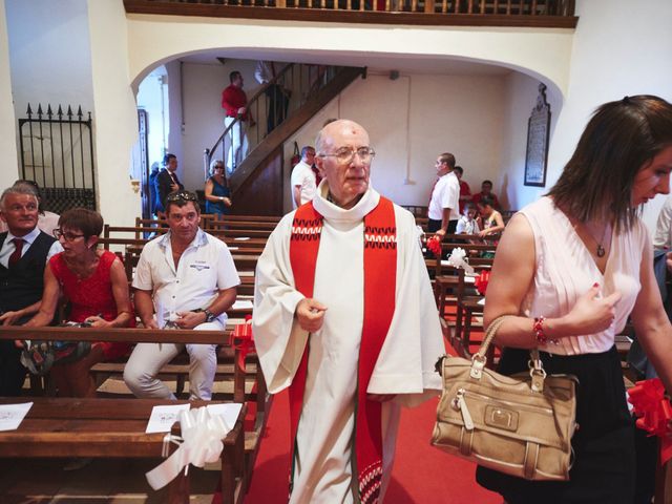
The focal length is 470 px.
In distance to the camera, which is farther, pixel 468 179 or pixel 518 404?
pixel 468 179

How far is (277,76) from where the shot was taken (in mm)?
10078

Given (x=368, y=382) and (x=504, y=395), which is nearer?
(x=504, y=395)

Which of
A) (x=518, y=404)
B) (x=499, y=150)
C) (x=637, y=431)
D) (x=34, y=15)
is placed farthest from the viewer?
(x=499, y=150)

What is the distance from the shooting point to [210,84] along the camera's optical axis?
36.6 feet

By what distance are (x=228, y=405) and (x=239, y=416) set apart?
0.32ft

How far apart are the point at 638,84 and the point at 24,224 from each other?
6300mm

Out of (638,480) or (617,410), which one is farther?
(638,480)

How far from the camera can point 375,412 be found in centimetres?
179

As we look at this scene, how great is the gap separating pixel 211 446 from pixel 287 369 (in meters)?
0.38

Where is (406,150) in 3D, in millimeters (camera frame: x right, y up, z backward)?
(1610, 2301, -10766)

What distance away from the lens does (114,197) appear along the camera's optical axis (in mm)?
6656

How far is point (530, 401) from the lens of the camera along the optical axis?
1243mm

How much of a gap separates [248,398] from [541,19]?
6.45 m

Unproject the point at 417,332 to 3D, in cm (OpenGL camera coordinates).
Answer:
(29, -29, -169)

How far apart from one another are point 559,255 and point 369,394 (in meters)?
0.82

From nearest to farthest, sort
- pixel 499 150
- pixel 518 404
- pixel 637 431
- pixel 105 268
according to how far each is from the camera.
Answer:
pixel 518 404
pixel 637 431
pixel 105 268
pixel 499 150

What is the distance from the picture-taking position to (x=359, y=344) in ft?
5.65

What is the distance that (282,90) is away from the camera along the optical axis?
1040 centimetres

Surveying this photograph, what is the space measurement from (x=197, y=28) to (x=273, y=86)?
3730mm

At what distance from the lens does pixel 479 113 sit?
1074 centimetres

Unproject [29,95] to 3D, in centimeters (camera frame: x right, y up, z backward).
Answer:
(-417, 214, -646)

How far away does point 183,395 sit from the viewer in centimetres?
336
